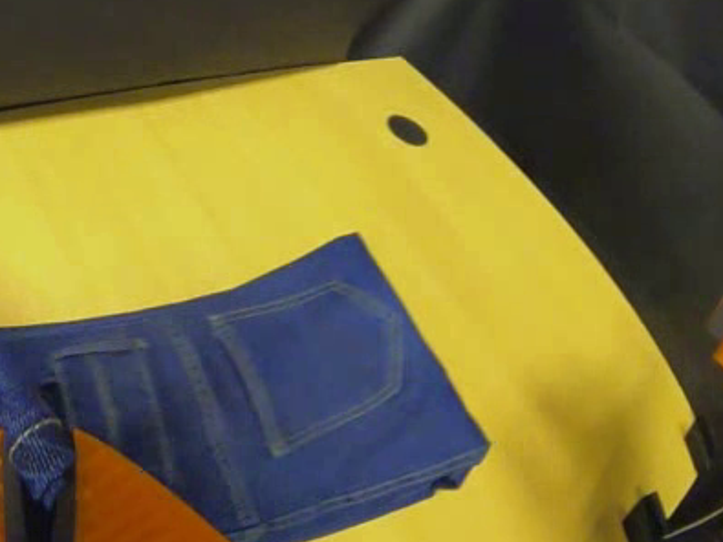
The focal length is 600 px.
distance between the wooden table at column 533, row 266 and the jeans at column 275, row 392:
0.38 meters
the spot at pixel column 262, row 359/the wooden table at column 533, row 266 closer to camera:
the spot at pixel column 262, row 359
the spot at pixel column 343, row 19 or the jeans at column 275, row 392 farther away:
the spot at pixel column 343, row 19
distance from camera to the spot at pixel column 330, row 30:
0.63 meters
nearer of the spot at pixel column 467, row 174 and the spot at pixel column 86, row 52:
the spot at pixel column 86, row 52
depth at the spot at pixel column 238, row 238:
0.47 meters
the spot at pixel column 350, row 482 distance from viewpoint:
0.34 meters
